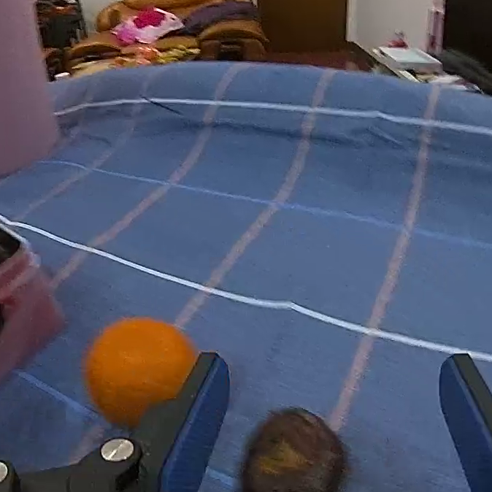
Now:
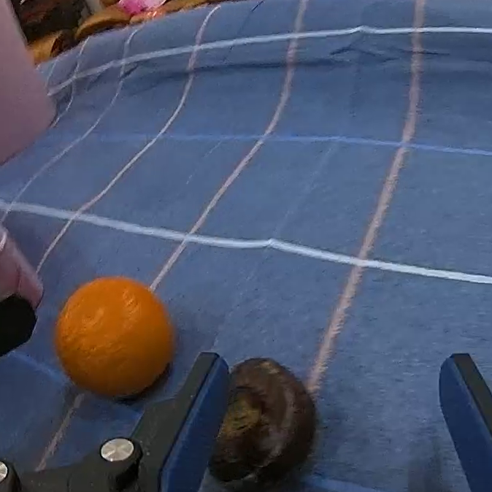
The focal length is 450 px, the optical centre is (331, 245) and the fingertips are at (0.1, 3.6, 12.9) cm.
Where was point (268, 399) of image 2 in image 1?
[305, 444]
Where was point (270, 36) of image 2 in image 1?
[288, 105]
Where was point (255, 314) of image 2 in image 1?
[278, 369]
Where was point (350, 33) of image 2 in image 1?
[365, 116]
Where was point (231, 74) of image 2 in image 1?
[245, 135]
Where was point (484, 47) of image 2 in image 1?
[487, 147]
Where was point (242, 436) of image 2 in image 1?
[280, 475]
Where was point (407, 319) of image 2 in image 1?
[412, 384]
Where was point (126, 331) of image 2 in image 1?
[165, 374]
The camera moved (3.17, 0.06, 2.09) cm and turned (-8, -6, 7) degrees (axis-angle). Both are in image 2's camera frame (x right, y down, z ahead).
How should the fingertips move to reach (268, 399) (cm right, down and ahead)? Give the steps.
Match in image 1: (305, 444)
Lens distortion: noticeable, but triangulation still works here
With the camera's turn undone = (305, 444) rotated by (8, 6, -7) degrees = (372, 372)
Parallax in x = 372 − 268 = 104 px
Pixels from centre = 372 − 331 = 41 px
Depth = (focal length × move right − pixels from centre × move ahead) ÷ parallax = (450 × 3.17 − 41 × 2.09) ÷ 104 = (1426.5 − 85.69) ÷ 104 = 1340.81 ÷ 104 = 12.9 cm
Right of the camera ≈ -1.9 cm
Down from the camera ≈ 4.7 cm
From the fingertips = (right, down, depth) − fingertips = (-1.9, 4.7, 12.9) − (0.1, 3.6, 12.9) = (-2.0, 1.1, 0.0) cm
Between the fingers? yes
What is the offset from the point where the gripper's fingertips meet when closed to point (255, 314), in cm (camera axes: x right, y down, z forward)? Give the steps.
Match in image 1: (278, 369)
Lens distortion: small
With the camera's turn undone = (278, 369) rotated by (8, 6, -7) degrees = (337, 306)
Parallax in x = 337 − 255 = 82 px
Pixels from centre = 337 − 331 = 6 px
Depth = (focal length × move right − pixels from centre × move ahead) ÷ parallax = (450 × 3.17 − 6 × 2.09) ÷ 82 = (1426.5 − 12.54) ÷ 82 = 1413.96 ÷ 82 = 17.2 cm
Right of the camera = (x − centre x) × depth ÷ focal length = (255 − 331) × 17.2 ÷ 450 = -2.9 cm
Down from the camera = (y − centre y) × depth ÷ focal length = (314 − 245) × 17.2 ÷ 450 = 2.6 cm
From the fingertips = (right, down, depth) − fingertips = (-2.9, 2.6, 17.2) − (0.1, 3.6, 12.9) = (-3.0, -1.0, 4.3) cm
Between the fingers? no
